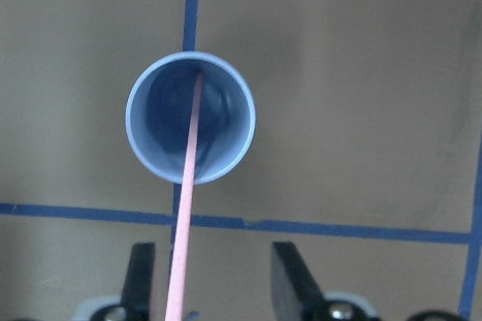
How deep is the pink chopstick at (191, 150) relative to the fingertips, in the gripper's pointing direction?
about 6.2 in
